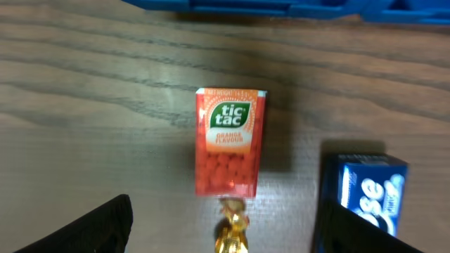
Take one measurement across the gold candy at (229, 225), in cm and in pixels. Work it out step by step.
Actual span ≈ 2.1 cm
Opposite edges: (216, 225), (247, 225)
Span in pixels = 247 - 216 = 31 px
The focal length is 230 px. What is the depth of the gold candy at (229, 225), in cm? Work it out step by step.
Depth = focal length · actual span / span in pixels = 230 · 2.1 / 31 = 15.6 cm
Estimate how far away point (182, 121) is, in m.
0.143
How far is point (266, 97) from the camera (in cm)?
14.0
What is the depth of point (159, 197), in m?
0.151
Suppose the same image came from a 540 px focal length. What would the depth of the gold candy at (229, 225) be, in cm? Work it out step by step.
Depth = focal length · actual span / span in pixels = 540 · 2.1 / 31 = 36.6 cm
